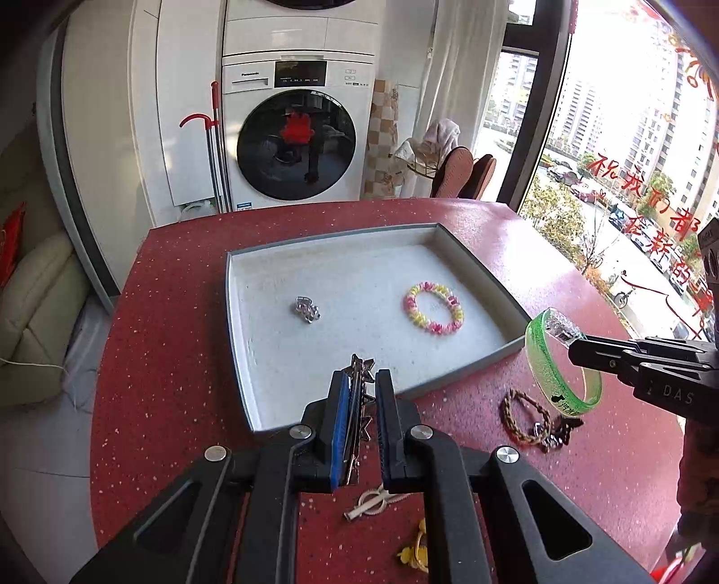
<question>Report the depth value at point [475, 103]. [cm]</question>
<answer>roughly 81.6cm</answer>
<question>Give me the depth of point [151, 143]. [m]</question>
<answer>roughly 0.626m</answer>
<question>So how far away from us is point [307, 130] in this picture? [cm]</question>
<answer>roughly 91.8cm</answer>
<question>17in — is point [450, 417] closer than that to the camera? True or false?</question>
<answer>true</answer>
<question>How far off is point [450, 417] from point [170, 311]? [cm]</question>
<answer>roughly 31.7cm</answer>
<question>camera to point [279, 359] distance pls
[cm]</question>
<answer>roughly 24.0cm</answer>
